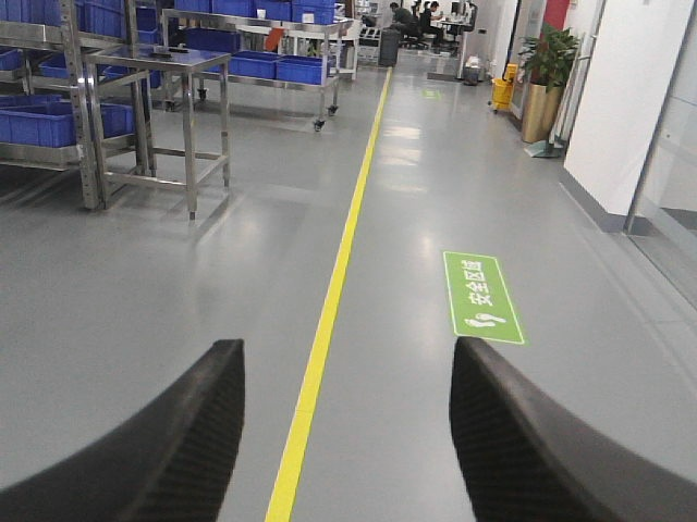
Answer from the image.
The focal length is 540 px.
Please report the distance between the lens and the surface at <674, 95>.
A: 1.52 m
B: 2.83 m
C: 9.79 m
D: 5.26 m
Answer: B: 2.83 m
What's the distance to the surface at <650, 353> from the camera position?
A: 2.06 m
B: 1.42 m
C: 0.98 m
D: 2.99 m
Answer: A: 2.06 m
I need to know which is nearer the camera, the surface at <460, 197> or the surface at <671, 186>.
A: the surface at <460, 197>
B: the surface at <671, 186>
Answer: B: the surface at <671, 186>
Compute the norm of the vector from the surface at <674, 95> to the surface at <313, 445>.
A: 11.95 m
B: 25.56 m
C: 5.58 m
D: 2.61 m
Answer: D: 2.61 m
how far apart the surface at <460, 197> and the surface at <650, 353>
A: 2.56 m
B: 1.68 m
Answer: B: 1.68 m
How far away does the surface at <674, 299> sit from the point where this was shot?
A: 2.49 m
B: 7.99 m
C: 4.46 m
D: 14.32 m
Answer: A: 2.49 m
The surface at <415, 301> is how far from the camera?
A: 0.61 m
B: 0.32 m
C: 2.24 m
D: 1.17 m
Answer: C: 2.24 m
